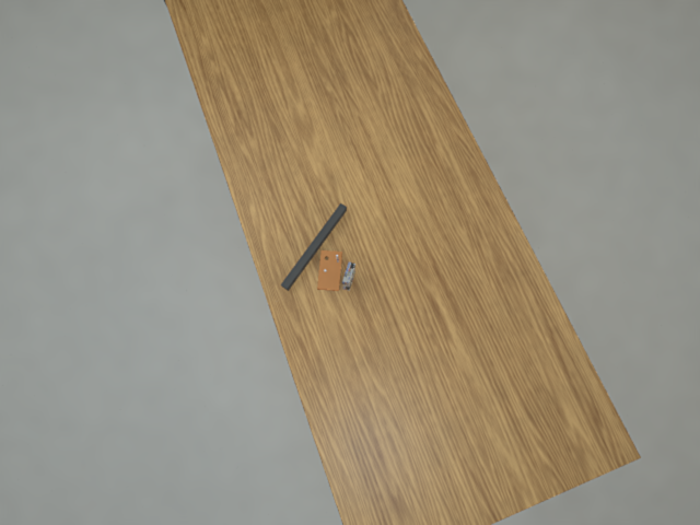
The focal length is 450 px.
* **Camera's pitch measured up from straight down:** 16°
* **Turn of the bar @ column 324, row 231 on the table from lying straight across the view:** 56°
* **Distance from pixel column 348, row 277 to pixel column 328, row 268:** 3.7 inches
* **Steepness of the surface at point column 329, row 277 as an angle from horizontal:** 1°
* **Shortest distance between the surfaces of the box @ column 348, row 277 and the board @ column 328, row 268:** 0.3 inches
